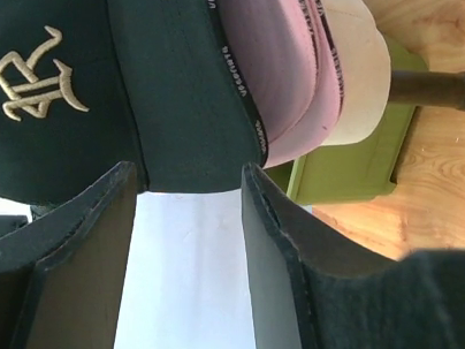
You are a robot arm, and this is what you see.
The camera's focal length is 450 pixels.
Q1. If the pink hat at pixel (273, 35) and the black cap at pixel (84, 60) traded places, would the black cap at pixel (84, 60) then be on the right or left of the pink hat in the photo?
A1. Right.

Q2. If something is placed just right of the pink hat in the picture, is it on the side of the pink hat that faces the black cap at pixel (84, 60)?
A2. No.

